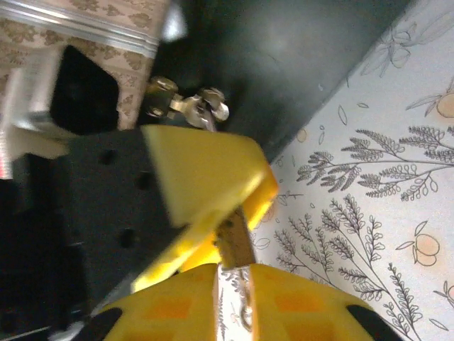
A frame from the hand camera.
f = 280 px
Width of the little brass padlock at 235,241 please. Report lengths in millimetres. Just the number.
13

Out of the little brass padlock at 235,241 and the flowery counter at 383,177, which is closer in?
little brass padlock

